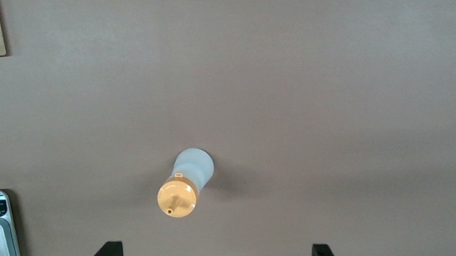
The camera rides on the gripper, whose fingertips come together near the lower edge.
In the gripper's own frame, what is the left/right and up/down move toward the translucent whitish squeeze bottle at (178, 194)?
Left: 2.7 in; down: 2.0 in.

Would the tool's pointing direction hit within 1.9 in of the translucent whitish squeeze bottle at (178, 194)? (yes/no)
No.

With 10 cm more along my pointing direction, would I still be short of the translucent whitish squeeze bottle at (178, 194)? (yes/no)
Yes.

